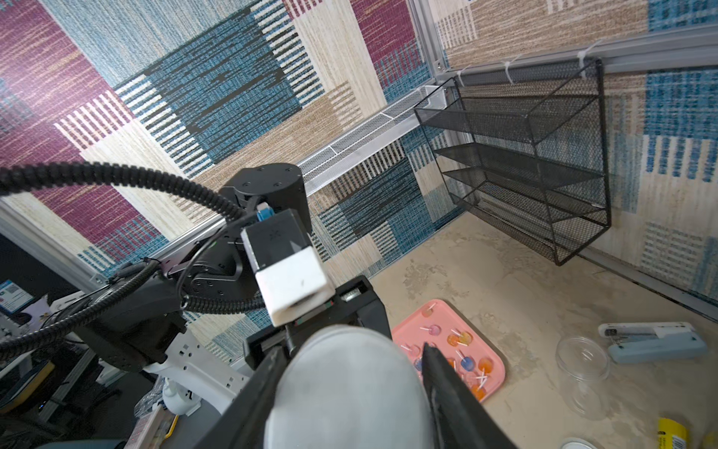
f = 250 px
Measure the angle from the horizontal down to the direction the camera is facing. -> 29°
